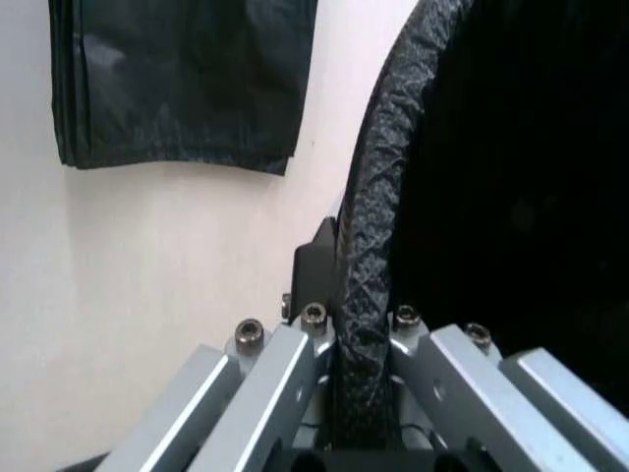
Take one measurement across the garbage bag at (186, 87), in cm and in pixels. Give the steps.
Actual span: about 30.3 cm
Opposite edges: (53, 87), (306, 87)
Span in the image = 306 - 53 = 253 px
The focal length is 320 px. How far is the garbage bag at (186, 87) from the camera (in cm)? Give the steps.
Distance from the camera = focal length * actual span / span in the image = 320 * 30.3 / 253 = 38.3 cm
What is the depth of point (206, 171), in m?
0.458
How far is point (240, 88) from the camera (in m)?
0.428
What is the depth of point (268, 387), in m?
0.069
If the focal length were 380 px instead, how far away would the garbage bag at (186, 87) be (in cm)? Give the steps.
Distance from the camera = focal length * actual span / span in the image = 380 * 30.3 / 253 = 45.5 cm
